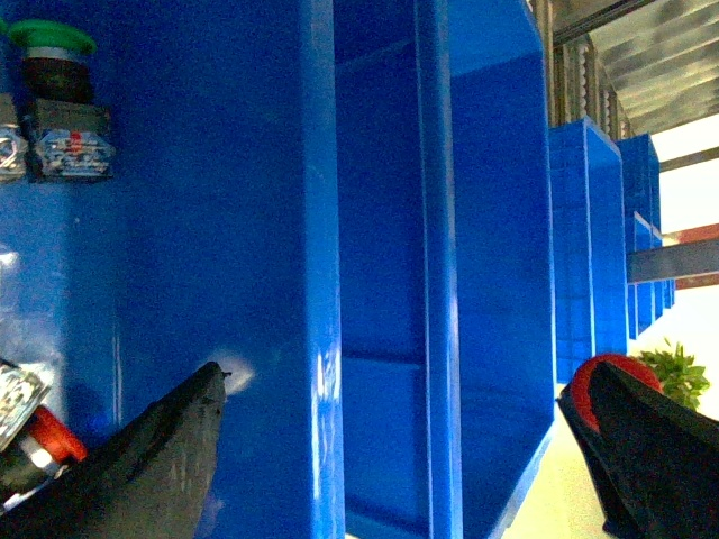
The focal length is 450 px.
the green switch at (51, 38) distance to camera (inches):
8.4
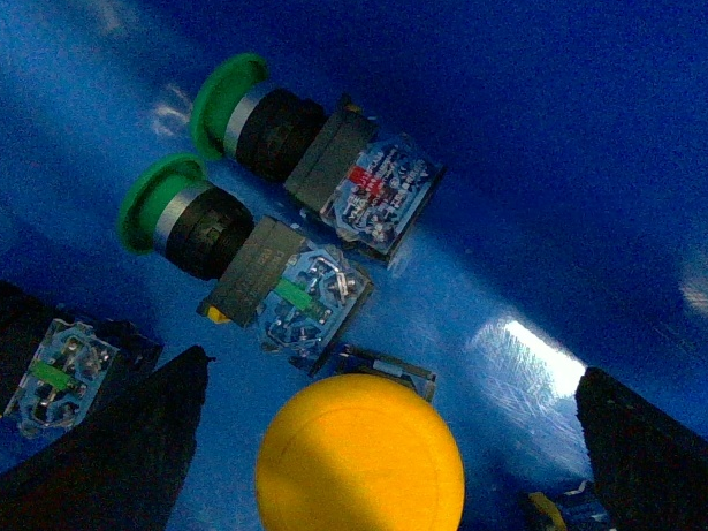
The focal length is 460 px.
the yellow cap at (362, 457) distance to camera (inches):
3.1
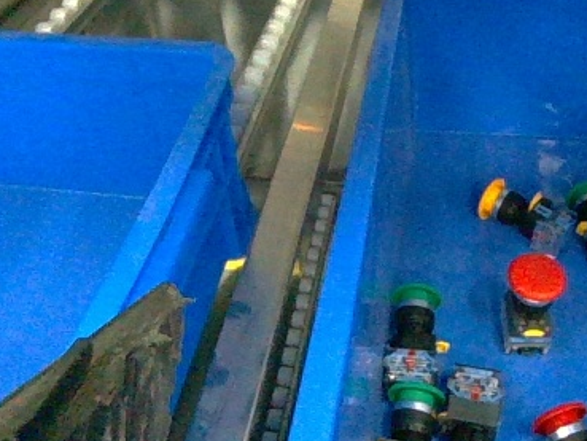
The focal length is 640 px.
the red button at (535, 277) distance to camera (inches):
17.1
